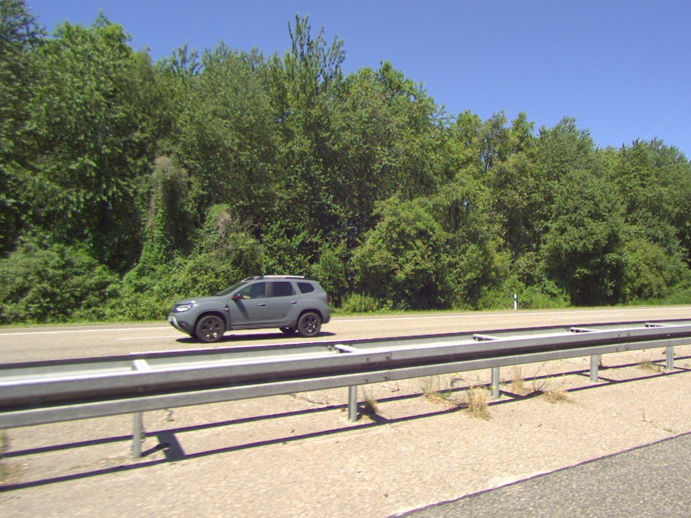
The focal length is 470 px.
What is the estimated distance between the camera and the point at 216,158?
28.9 meters

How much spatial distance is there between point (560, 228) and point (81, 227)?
119ft

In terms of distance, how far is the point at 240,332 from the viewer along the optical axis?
13.7m

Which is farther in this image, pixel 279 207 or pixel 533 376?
pixel 279 207

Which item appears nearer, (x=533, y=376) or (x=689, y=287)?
(x=533, y=376)

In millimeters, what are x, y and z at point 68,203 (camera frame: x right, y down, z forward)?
(-13641, -2630, 23954)

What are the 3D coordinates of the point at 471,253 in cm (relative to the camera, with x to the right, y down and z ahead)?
(933, -40, 3413)

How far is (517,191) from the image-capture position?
4056 cm

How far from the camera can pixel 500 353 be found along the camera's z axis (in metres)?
5.32

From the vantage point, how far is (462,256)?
34309 mm

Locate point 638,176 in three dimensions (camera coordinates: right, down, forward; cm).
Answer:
(3107, -845, 4818)

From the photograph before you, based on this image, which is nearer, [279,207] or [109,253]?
[109,253]

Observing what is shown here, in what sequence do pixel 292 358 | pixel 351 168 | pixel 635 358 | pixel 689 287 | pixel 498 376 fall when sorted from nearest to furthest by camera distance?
pixel 292 358 → pixel 498 376 → pixel 635 358 → pixel 351 168 → pixel 689 287

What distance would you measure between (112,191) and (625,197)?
47.1 meters

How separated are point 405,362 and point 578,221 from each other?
4016cm

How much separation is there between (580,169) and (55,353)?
4199 cm

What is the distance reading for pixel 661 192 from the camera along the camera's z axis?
47503mm

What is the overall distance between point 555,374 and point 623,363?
200 cm

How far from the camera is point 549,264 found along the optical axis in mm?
42088

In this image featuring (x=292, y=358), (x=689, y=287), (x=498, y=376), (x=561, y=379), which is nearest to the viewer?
(x=292, y=358)

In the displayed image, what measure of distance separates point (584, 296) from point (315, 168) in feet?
95.7

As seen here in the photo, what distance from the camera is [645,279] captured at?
137 feet

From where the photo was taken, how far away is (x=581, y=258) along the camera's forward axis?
4001 cm
